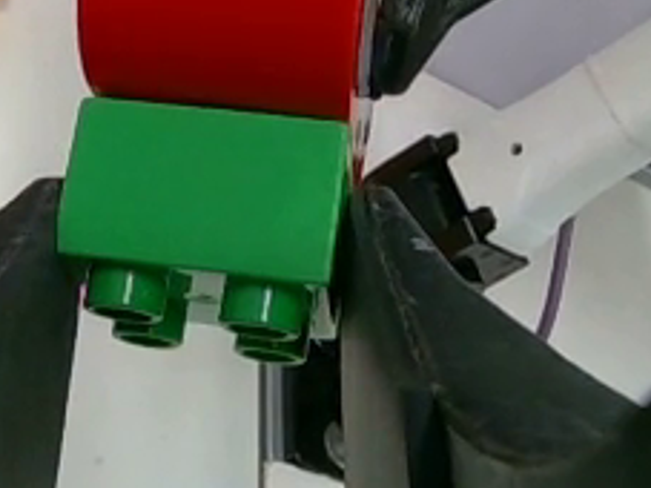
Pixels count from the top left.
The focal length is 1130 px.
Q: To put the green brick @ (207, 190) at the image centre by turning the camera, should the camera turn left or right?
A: left
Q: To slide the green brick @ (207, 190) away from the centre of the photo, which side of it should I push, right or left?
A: right
